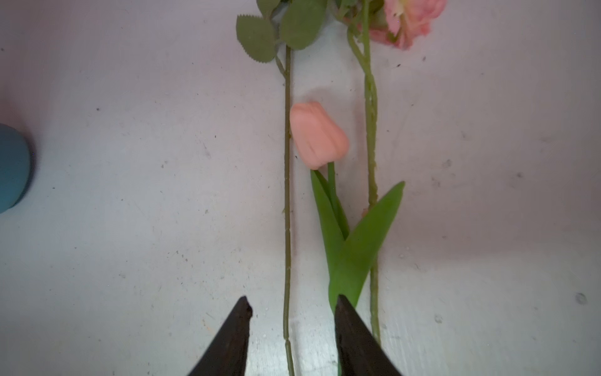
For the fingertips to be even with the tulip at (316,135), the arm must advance 3 inches.
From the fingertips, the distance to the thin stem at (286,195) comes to 4 inches.
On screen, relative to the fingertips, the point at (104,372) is lower.
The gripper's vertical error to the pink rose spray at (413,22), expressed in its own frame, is 5 inches up.
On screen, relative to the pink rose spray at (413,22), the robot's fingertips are lower.
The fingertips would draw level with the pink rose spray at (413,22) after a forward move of 4 inches.
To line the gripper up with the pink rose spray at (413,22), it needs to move 3 inches to the right.
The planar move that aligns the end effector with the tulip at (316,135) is 1 inch to the right and 2 inches up.
